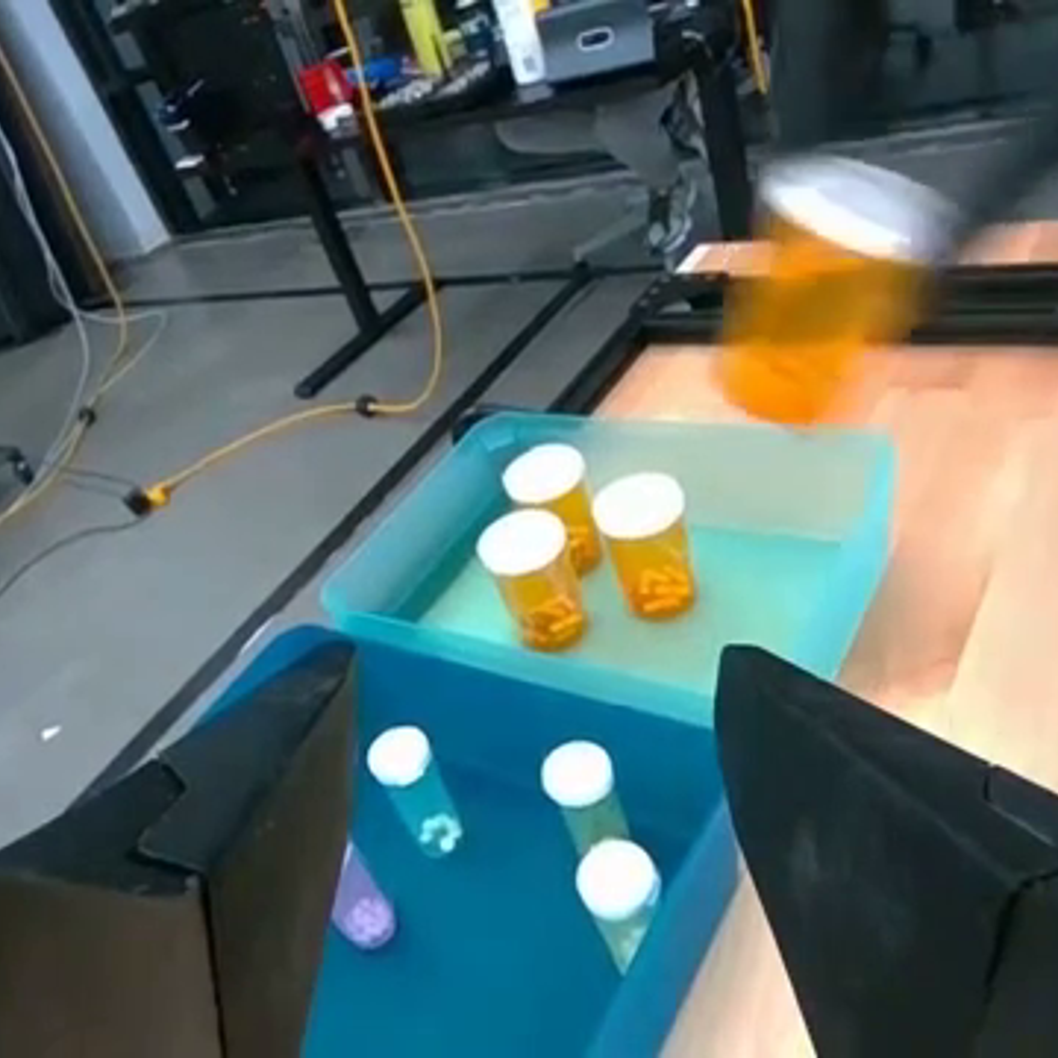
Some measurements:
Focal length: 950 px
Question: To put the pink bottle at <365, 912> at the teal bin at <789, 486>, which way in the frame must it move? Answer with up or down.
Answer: Up

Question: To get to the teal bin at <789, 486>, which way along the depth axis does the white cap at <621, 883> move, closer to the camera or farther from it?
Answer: Farther

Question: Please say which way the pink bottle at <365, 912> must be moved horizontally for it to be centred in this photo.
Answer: Right

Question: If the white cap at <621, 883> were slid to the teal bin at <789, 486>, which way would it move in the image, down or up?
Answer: Up

